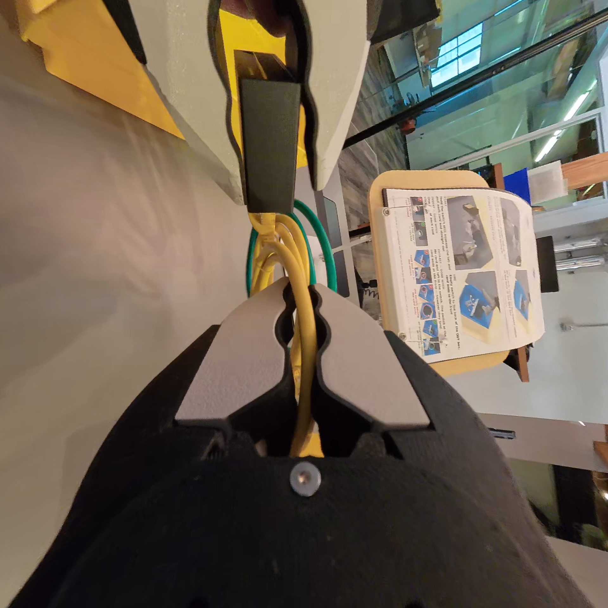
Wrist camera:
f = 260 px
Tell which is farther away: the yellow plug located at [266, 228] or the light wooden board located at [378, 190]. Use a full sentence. In terms of distance to the camera, between the yellow plug located at [266, 228] and the light wooden board located at [378, 190] the larger belongs to the light wooden board.
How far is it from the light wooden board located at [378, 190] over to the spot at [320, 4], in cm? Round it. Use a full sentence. The light wooden board located at [378, 190] and the spot at [320, 4] sit about 35 centimeters from each other.
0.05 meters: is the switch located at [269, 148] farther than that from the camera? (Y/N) Y
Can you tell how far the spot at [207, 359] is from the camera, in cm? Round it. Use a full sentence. The camera is separated from the spot at [207, 359] by 8 centimeters.
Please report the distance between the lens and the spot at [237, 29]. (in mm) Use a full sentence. From the lens, the spot at [237, 29] is about 345 millimeters away.
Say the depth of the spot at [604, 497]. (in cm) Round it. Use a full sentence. Looking through the camera, the spot at [604, 497] is about 492 centimeters away.
